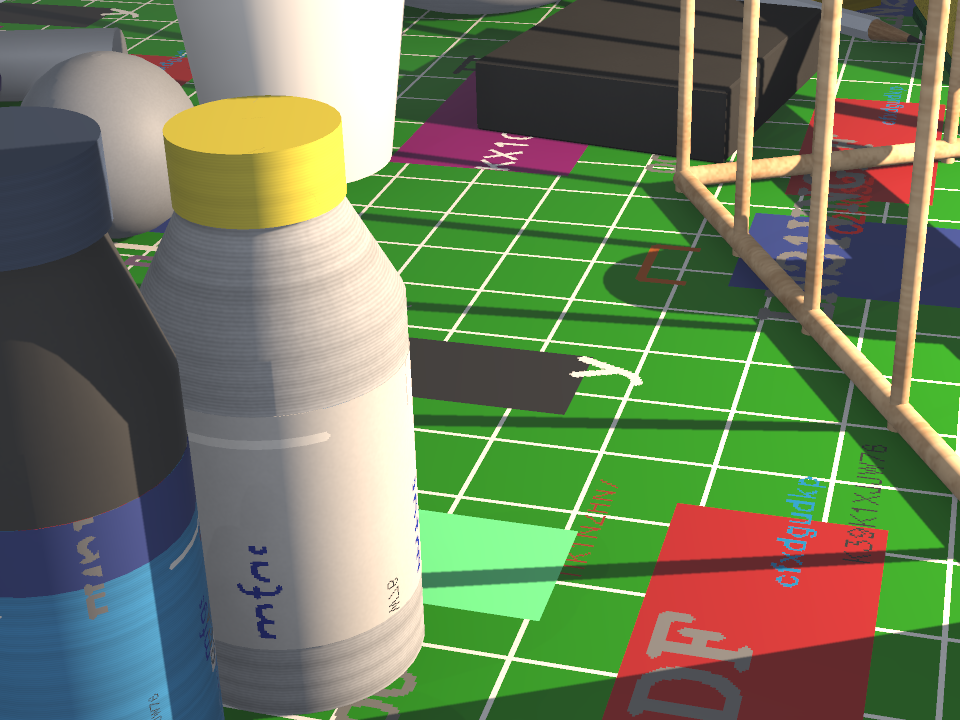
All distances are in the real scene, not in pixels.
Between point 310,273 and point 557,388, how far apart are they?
5.92 inches

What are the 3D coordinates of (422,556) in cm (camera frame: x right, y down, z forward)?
(-1.2, 4.2, 34.7)

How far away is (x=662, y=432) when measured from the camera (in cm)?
39.1

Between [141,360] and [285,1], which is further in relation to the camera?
[285,1]

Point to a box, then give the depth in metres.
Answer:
(633, 74), 0.555 metres

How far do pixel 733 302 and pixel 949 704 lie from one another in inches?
6.84

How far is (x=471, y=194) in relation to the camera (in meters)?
0.531

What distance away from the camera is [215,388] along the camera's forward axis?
0.892ft

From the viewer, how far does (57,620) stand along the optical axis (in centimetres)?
23.5

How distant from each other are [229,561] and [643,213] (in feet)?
0.844

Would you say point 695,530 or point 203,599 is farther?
point 695,530

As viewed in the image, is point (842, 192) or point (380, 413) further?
point (842, 192)

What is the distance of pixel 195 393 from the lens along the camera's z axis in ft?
0.899

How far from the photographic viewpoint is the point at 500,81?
0.574 meters

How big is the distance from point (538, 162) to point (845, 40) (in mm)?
186

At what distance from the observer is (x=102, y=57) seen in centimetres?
48.4

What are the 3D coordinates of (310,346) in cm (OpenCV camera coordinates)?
(-2.8, -0.2, 27.0)

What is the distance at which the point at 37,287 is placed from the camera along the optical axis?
22.0 cm
